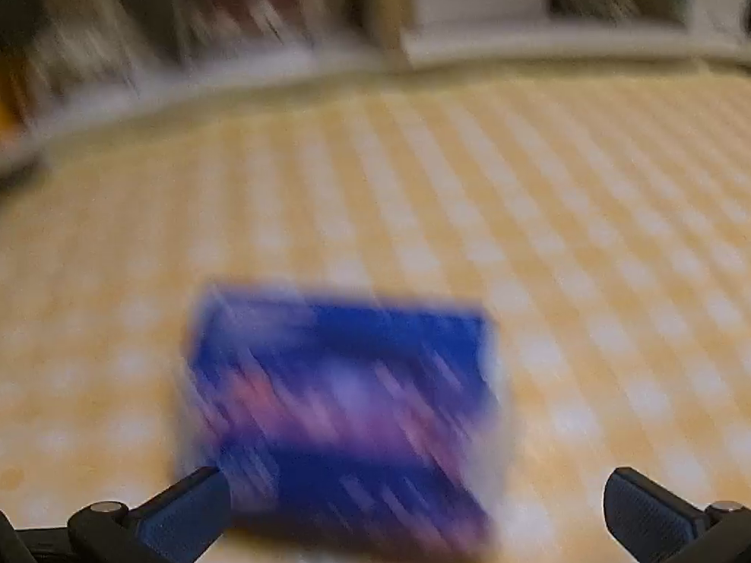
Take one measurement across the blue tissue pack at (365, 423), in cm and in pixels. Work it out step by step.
True span ≈ 11.2 cm
Opposite edges: (185, 407), (501, 435)
Span in the image = √((501 - 185)² + (435 - 407)²) = 317 px
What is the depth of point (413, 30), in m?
0.534
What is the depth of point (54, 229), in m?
0.339
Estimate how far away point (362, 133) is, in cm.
40.8
